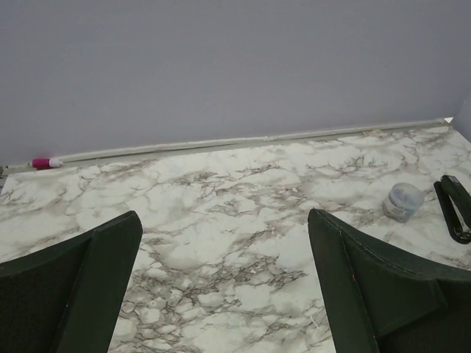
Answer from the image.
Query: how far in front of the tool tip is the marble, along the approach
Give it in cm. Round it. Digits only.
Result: 10
